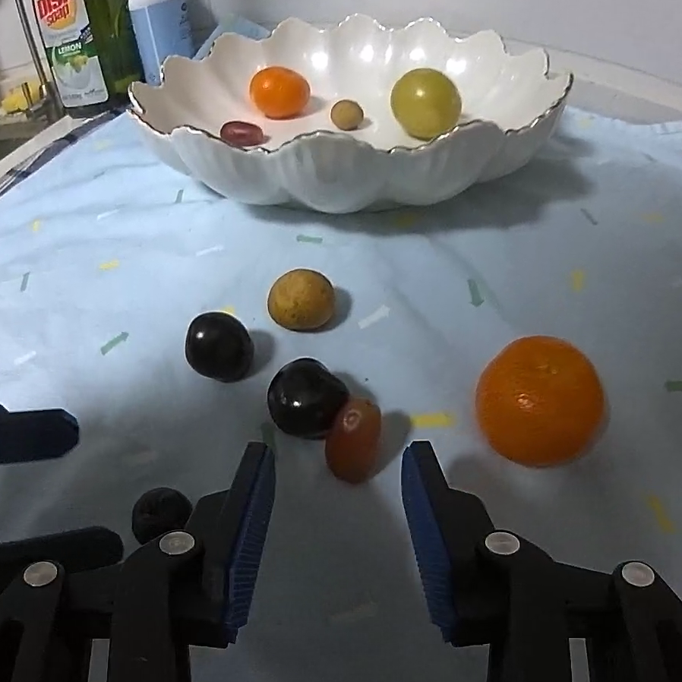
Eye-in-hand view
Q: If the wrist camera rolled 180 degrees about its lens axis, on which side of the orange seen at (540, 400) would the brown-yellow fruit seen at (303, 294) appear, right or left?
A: right
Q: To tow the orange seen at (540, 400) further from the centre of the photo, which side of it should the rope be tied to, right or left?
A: right
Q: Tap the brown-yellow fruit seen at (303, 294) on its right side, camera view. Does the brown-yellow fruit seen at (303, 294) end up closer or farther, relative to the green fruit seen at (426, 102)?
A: farther
